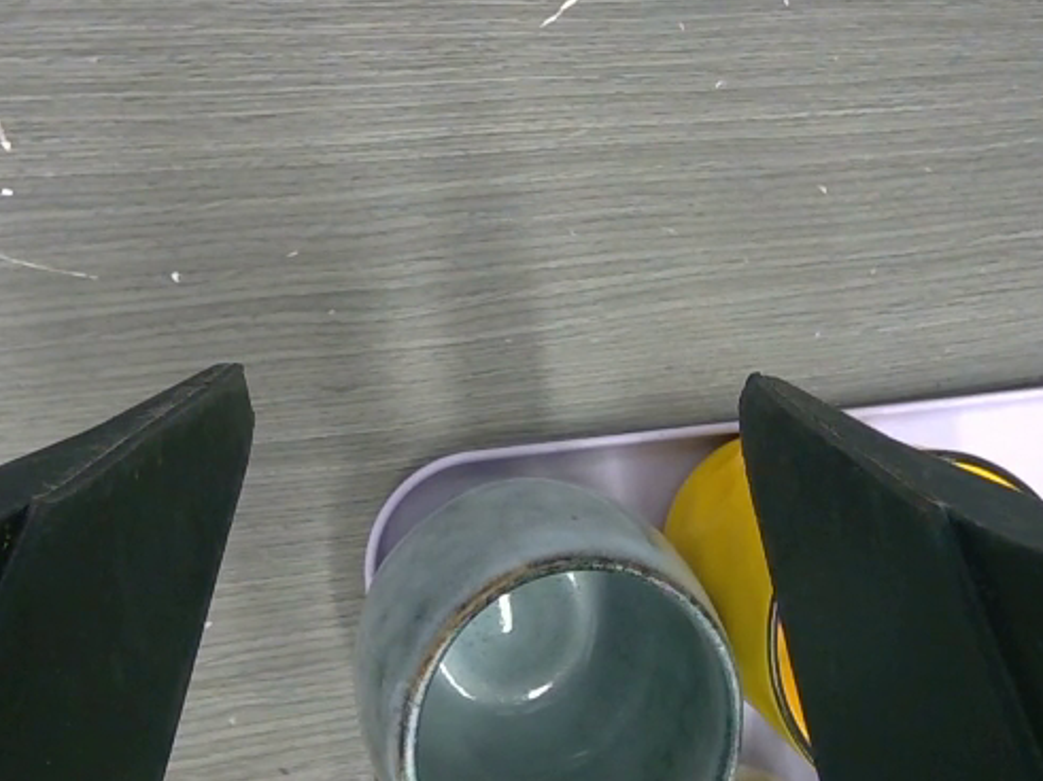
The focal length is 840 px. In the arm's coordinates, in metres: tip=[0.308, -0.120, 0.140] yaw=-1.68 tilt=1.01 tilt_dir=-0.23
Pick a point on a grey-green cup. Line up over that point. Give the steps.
Grey-green cup: pixel (549, 682)
Spot straight below the gripper: (424, 388)
Offset right in the picture ≈ 0.040 m
Offset up in the picture ≈ -0.091 m
Picture right, in the arm's axes = (cos(yaw), sin(yaw)) = (cos(-1.68), sin(-1.68)) = (-0.109, -0.994)
Picture up, in the arm's axes = (-sin(yaw), cos(yaw)) = (0.994, -0.109)
Move = offset right * picture right + offset up * picture up = 0.040 * (-0.109, -0.994) + (-0.091) * (0.994, -0.109) = (-0.095, -0.030) m
Target = tip + move = (0.308, -0.120) + (-0.095, -0.030) = (0.213, -0.150) m
Length of the move = sqrt((-0.095)^2 + (-0.030)^2) = 0.100 m
Lined up before the move (within 0.02 m)? 0.100 >= 0.02, so no
